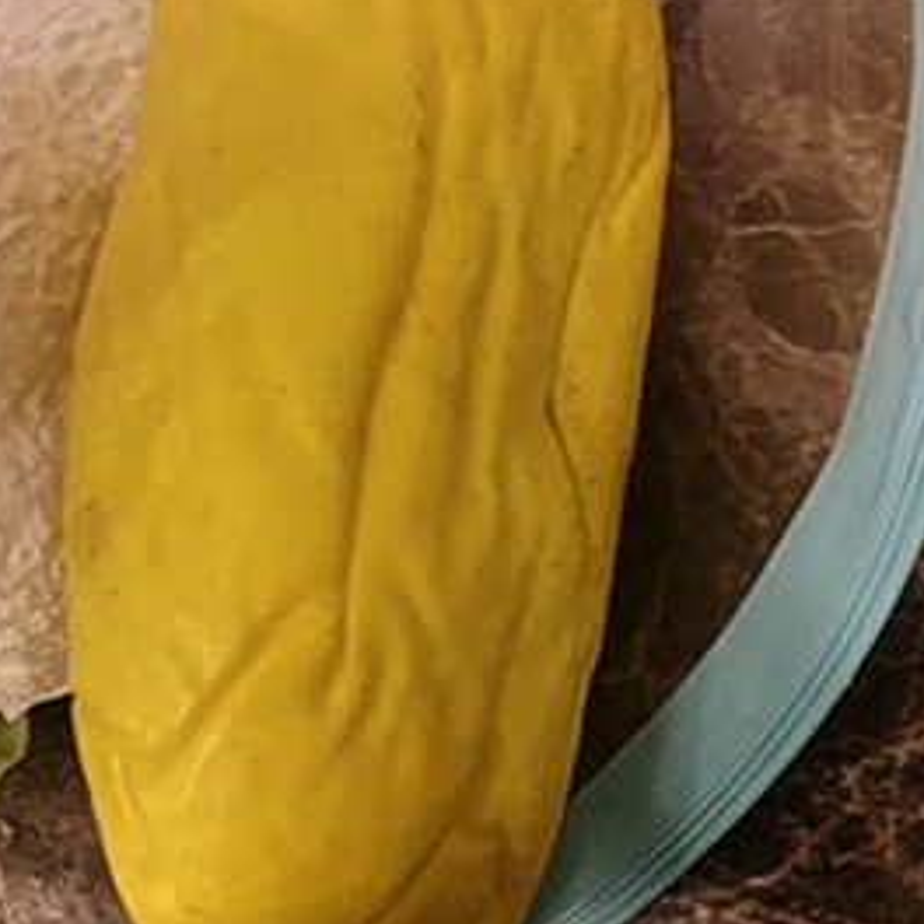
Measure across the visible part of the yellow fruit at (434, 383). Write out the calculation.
Physical span ≈ 4.8 cm
Opposite edges: (80, 326), (633, 416)
Span in pixels = √((633 − 80)² + (416 − 326)²) = 560 px
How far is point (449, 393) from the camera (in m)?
0.092
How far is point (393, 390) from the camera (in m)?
0.091
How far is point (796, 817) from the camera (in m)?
0.104
